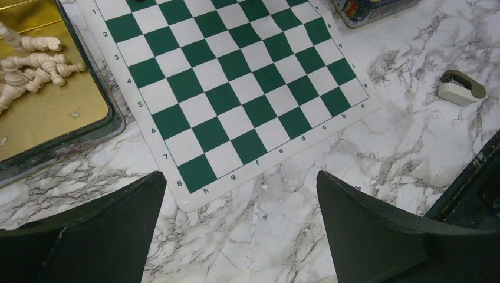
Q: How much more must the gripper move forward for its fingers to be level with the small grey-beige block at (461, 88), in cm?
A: I'd say 23.9 cm.
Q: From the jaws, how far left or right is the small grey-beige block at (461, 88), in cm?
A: 33.9 cm right, roughly.
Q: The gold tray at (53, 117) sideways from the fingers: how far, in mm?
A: Probably 226 mm left.
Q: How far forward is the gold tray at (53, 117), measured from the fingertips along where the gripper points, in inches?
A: The gold tray at (53, 117) is 5.4 in ahead.
